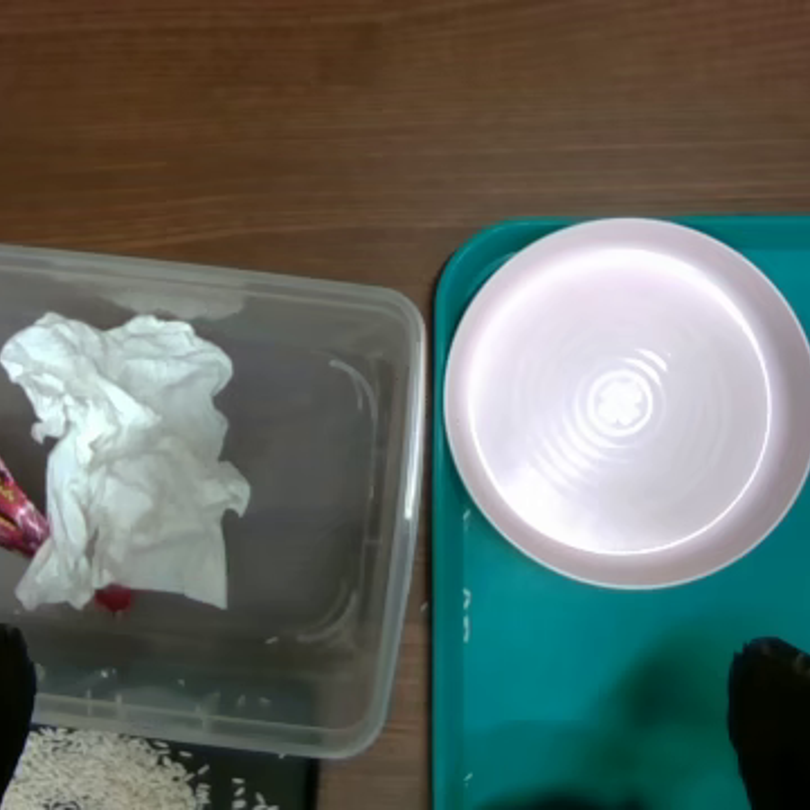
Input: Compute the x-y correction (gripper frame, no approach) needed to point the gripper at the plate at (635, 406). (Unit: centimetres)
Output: The alignment correction needed for the plate at (635, 406) in the end effector's frame is 13.2 cm to the right and 9.6 cm down.
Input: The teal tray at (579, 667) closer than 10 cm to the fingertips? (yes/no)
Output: no
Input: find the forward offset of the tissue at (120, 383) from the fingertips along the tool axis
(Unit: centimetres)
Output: Around 24.7 cm to go.
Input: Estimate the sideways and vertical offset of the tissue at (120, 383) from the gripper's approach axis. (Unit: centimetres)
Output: It's 12.6 cm to the left and 7.1 cm down in the gripper's frame.
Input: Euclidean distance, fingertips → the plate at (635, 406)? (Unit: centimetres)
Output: 32.0 cm in a straight line.
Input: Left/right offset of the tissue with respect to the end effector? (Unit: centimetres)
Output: Maybe 12.6 cm to the left.
